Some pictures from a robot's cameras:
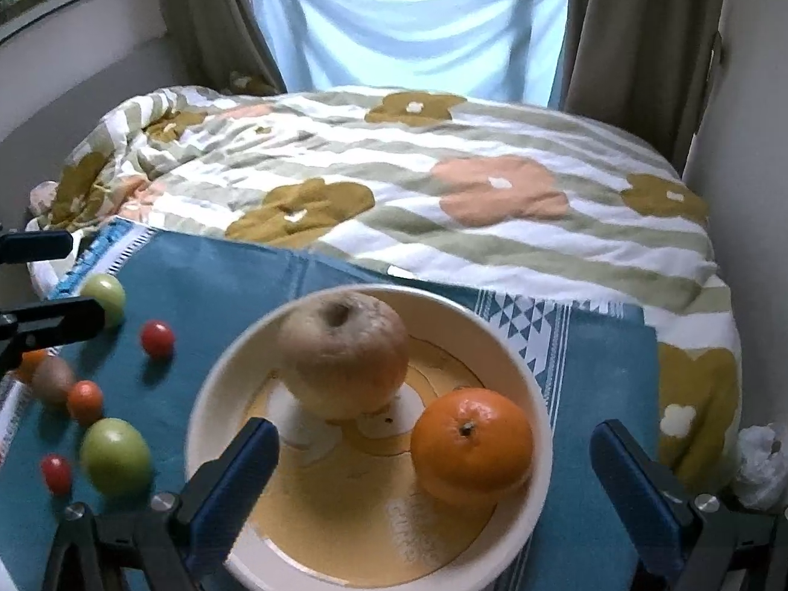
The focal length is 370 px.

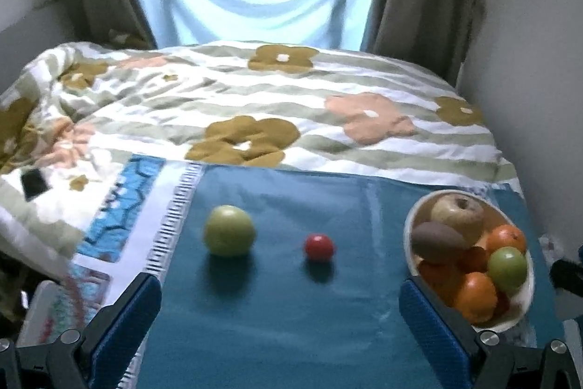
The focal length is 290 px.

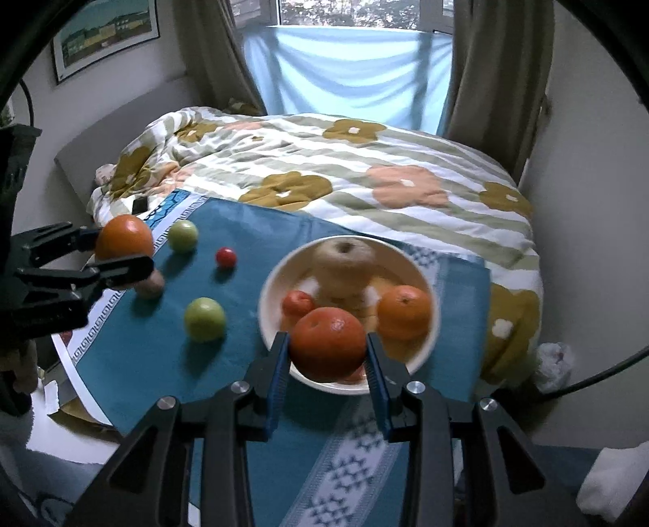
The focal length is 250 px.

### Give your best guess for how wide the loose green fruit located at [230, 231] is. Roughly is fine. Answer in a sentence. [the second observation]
That'd be about 2 inches.

